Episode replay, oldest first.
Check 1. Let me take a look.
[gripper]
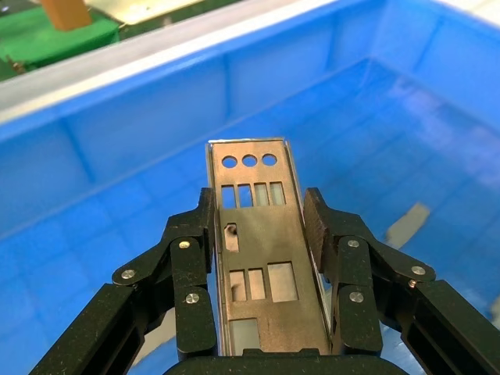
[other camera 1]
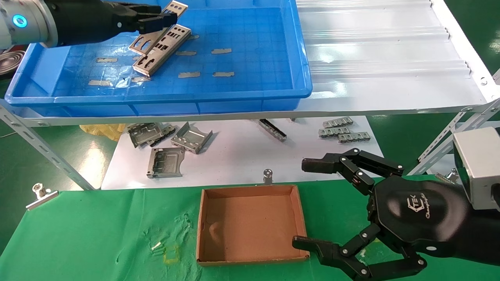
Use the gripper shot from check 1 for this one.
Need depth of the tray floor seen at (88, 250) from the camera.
Roughly 21.3 centimetres from the viewpoint.

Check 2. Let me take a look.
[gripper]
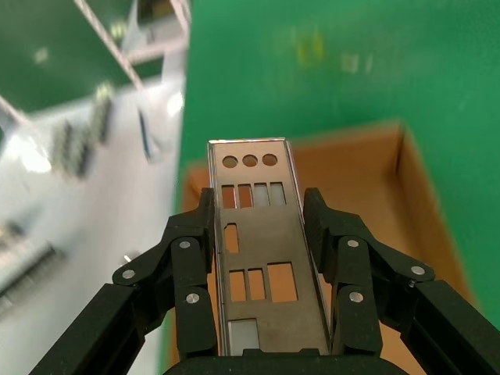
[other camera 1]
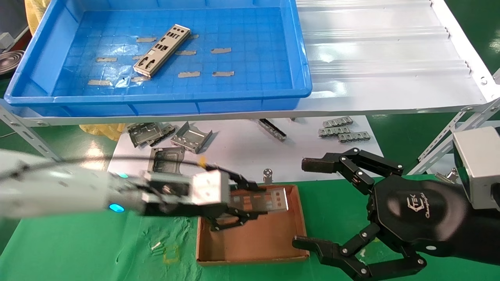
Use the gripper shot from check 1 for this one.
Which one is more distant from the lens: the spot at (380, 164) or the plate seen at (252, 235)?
It would be the spot at (380, 164).

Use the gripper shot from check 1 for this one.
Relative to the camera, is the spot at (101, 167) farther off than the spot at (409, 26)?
No

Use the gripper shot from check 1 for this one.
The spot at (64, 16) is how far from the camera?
About 124.2 centimetres from the camera.

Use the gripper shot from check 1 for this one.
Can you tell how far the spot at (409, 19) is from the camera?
Roughly 31.3 centimetres from the viewpoint.

